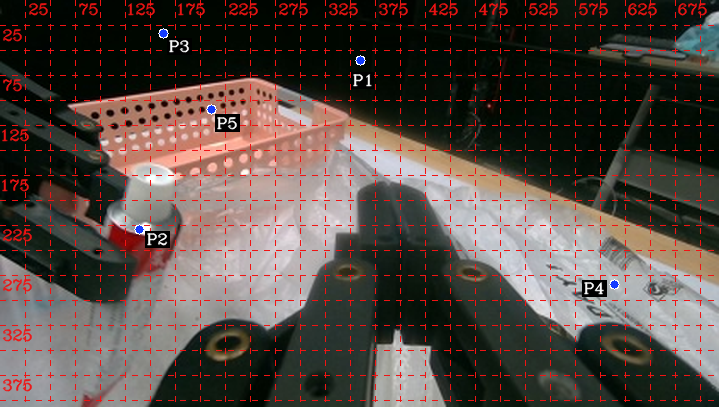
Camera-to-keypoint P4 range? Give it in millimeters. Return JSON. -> {"result_mm": 272}
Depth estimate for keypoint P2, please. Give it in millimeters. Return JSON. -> {"result_mm": 125}
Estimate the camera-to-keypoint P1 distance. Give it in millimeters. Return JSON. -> {"result_mm": 1333}
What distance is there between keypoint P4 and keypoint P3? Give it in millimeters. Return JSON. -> {"result_mm": 942}
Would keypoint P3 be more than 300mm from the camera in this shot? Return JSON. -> {"result": true}
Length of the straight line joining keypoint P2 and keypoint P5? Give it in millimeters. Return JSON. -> {"result_mm": 423}
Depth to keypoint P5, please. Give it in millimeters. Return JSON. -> {"result_mm": 504}
